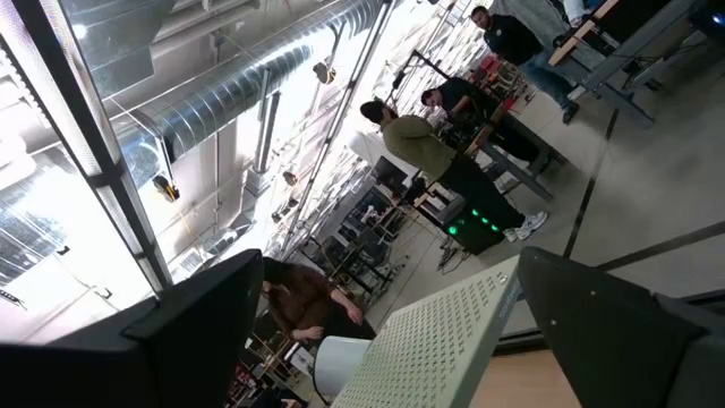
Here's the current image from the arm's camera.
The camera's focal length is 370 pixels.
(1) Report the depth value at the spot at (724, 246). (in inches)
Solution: 52.3 in
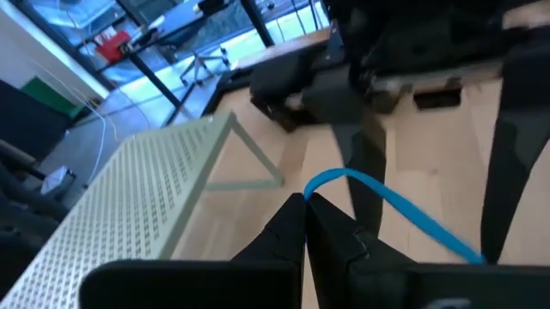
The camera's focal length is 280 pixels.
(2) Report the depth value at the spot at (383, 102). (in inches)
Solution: 16.7 in
